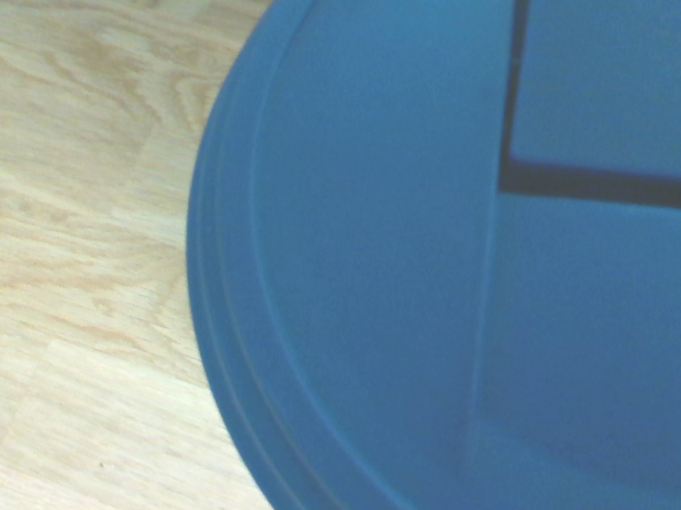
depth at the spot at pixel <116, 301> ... 32.6cm
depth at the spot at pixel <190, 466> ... 30.7cm
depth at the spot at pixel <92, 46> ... 36.3cm
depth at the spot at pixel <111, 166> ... 34.4cm
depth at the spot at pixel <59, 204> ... 33.8cm
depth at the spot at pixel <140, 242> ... 33.4cm
